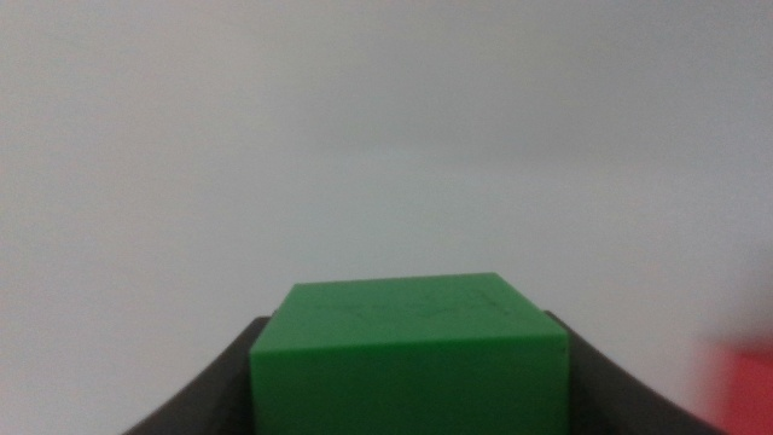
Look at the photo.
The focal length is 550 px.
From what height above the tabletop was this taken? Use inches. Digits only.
8.8
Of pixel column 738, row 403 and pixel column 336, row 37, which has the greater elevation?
pixel column 738, row 403
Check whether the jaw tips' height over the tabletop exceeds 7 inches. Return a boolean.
false
